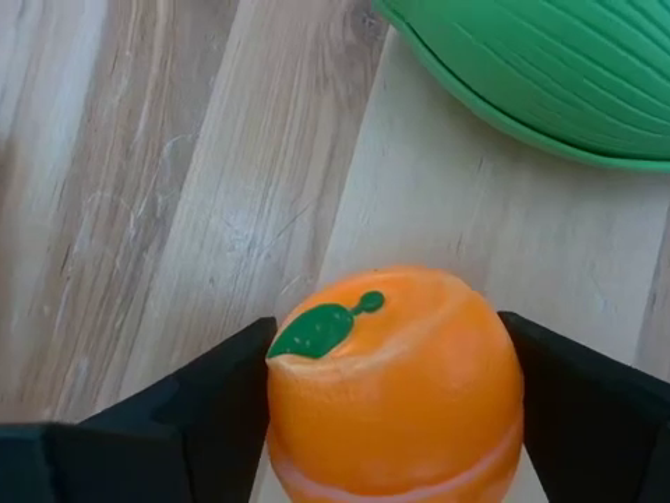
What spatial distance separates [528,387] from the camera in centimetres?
8.8

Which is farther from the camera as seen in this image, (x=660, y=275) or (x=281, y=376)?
(x=660, y=275)

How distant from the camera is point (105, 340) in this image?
125 millimetres

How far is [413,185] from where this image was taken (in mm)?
125

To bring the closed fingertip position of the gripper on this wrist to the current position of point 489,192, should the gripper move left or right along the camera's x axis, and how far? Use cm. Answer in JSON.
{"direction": "right", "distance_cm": 3.1}

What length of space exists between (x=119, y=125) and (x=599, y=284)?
14.1 centimetres

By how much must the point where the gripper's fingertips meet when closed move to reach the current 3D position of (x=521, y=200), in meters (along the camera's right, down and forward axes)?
(0.040, -0.034, 0.015)

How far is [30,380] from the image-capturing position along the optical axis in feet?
0.408

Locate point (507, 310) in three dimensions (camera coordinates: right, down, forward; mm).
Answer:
(47, 16, 122)

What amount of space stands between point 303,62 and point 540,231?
0.267 feet

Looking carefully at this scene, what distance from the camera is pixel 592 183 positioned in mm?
123

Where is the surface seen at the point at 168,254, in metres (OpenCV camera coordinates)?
(-0.046, 0.001, 0.126)

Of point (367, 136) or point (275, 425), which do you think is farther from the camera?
point (367, 136)

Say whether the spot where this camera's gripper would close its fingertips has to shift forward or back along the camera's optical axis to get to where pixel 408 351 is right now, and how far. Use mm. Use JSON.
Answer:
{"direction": "back", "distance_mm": 32}

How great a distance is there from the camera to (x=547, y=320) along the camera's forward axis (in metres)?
0.121

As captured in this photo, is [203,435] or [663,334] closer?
[203,435]

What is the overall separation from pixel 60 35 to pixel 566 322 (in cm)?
16.4

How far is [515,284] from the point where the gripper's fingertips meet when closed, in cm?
4.1

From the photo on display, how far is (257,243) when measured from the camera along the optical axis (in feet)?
0.411

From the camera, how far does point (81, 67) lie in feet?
0.429

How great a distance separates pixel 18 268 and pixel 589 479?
14.4 centimetres

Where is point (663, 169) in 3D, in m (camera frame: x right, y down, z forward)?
(0.076, -0.019, 0.103)

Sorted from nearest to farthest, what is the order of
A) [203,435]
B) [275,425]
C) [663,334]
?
[203,435] < [275,425] < [663,334]

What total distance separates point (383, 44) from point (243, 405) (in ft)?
0.339

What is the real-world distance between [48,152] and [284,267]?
0.246 ft

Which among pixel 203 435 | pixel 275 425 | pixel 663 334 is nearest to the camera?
pixel 203 435

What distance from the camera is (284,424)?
0.266ft
